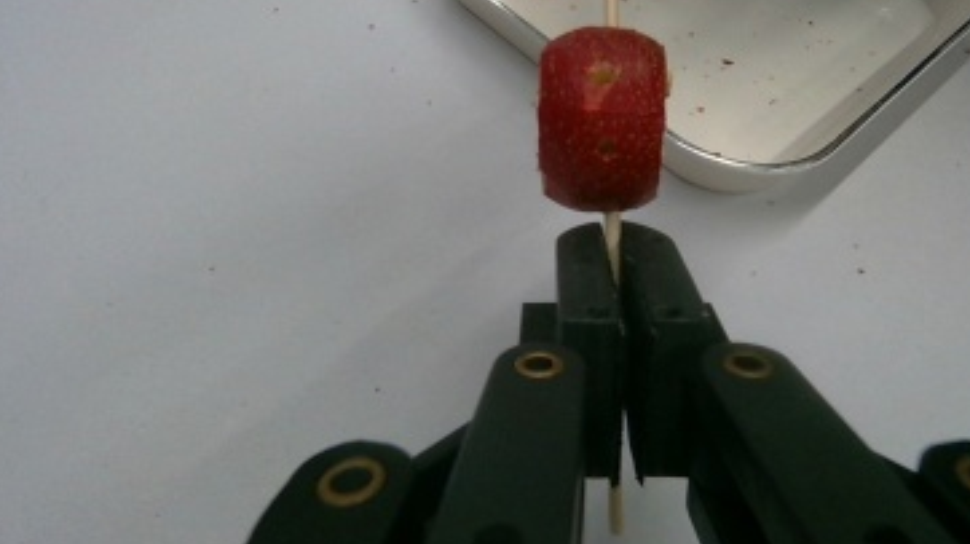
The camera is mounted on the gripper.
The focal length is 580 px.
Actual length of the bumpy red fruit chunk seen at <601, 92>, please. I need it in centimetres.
around 2.5 cm
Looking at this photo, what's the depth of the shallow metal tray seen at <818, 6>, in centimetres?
It's 20.4 cm away.
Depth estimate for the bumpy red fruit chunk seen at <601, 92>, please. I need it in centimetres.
Its depth is about 7.5 cm.
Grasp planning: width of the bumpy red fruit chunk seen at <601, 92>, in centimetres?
My estimate is 1.7 cm.
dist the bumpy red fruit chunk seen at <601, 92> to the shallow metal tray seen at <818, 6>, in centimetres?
Approximately 16.9 cm.
